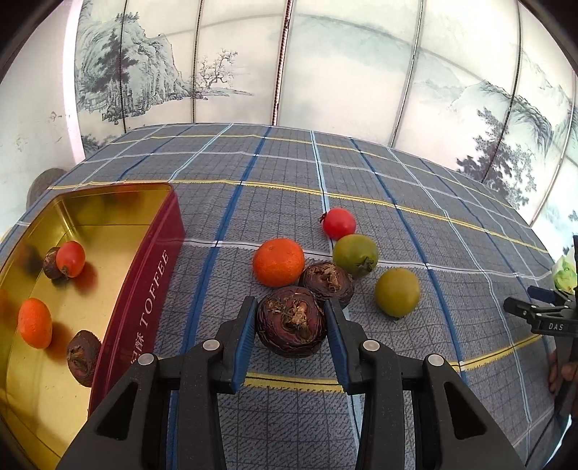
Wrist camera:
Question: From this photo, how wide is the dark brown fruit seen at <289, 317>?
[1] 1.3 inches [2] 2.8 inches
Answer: [1]

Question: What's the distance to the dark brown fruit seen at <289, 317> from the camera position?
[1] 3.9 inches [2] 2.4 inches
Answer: [1]

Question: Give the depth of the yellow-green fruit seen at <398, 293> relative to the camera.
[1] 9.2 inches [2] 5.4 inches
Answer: [2]

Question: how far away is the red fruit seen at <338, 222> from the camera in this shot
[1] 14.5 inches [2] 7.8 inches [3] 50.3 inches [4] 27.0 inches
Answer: [2]

